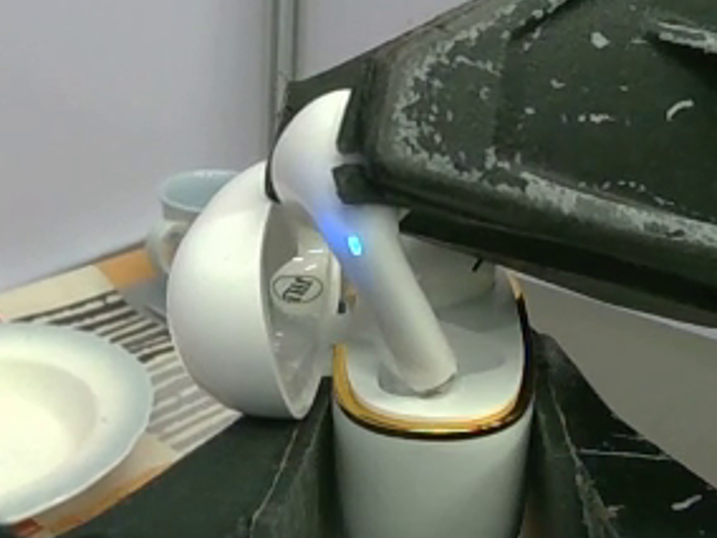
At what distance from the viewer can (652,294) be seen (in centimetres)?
11.6

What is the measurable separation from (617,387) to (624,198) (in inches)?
24.28

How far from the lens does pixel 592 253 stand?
104 millimetres

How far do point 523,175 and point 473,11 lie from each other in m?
0.017

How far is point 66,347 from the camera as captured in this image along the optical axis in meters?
0.625

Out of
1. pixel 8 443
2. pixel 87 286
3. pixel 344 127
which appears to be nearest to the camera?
pixel 344 127

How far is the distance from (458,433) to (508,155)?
31mm

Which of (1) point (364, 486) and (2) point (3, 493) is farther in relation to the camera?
(2) point (3, 493)

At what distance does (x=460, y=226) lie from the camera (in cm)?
10.3

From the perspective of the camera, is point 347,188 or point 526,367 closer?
point 347,188

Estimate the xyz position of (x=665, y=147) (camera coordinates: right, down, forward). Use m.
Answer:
(0.033, -0.013, 0.103)

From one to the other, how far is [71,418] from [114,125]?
0.352m

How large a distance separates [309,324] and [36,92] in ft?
2.398

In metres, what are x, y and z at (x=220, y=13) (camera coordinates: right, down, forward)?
(-0.128, -0.240, 0.930)

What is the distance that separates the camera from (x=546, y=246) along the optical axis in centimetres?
10.4

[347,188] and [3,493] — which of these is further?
[3,493]

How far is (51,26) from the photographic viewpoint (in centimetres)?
78.1

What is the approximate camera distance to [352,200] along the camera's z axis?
0.094 meters

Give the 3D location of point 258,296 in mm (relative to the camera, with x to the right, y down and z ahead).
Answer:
(-10, 3, 105)

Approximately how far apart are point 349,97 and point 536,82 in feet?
0.061

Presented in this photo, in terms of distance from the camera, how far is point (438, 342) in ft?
0.353

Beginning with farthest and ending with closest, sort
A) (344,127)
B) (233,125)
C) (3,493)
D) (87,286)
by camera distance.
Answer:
(233,125) > (87,286) > (3,493) > (344,127)

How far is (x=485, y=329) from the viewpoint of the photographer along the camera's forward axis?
4.61 inches
